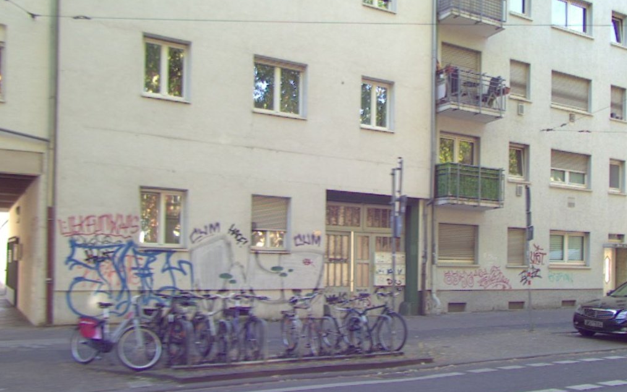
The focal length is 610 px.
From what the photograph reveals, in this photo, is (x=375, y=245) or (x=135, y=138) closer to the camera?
(x=135, y=138)

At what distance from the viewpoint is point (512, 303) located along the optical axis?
2006 centimetres

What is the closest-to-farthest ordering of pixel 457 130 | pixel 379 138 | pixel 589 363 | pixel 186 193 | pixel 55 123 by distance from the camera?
pixel 589 363
pixel 55 123
pixel 186 193
pixel 379 138
pixel 457 130

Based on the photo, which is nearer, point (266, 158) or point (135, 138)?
point (135, 138)

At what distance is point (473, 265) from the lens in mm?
19433

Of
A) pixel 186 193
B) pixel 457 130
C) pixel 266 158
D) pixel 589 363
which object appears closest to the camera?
pixel 589 363

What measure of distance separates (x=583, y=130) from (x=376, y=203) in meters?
9.34

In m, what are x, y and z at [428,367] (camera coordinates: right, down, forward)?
(1.84, 2.62, 9.44)

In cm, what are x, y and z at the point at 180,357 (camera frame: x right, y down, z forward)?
(-195, 229, 882)

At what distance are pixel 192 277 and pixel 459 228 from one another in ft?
29.6

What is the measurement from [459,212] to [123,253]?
1045 centimetres

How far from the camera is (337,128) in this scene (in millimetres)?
16976

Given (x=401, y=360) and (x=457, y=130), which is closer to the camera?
(x=401, y=360)

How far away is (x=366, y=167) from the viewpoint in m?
17.4

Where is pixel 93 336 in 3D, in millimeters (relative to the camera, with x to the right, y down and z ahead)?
(-3280, 2014, 8992)

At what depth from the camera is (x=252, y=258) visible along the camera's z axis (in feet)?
51.0

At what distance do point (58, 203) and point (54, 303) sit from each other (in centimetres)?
209

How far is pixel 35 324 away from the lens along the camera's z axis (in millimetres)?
12471

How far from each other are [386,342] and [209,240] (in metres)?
6.02

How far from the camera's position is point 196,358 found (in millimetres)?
8908

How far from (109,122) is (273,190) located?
434cm

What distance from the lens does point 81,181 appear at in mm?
13657

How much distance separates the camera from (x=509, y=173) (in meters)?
20.7
